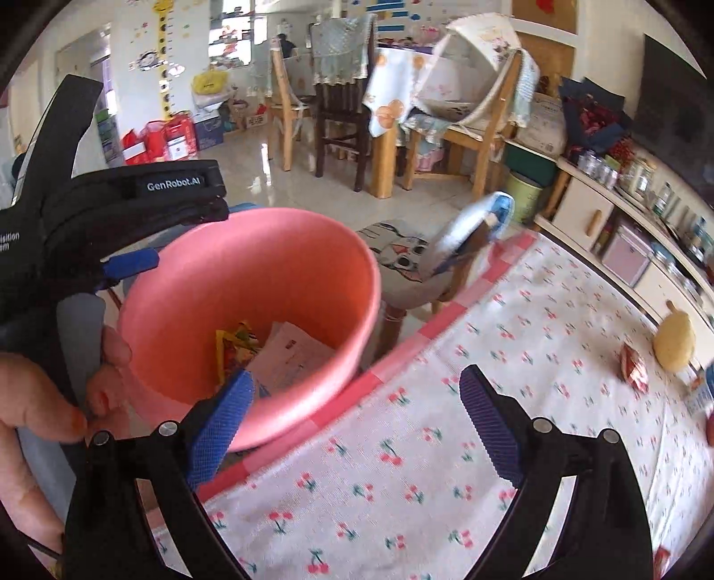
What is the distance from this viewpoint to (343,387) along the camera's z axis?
0.189 metres

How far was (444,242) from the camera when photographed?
0.353 meters

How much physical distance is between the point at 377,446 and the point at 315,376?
0.069 metres

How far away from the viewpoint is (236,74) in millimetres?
2057

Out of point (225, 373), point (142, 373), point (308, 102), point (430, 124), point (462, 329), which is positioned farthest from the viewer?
point (308, 102)

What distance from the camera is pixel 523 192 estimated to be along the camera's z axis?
1176mm

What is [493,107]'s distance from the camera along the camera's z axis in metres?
0.873

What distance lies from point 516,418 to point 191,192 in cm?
16.2

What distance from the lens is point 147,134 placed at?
163.4 centimetres

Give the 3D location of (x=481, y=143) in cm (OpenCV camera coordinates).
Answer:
(55.3, -68.3, 101.4)

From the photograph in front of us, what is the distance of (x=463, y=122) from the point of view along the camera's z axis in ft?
3.290

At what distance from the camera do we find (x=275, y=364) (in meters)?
0.291

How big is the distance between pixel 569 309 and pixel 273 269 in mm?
341

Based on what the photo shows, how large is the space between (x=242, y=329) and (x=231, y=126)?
3.232 m

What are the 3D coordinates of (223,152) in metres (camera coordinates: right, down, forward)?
(-1.269, -1.343, 2.102)

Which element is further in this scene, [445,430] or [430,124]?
[430,124]

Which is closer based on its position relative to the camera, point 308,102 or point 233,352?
point 233,352
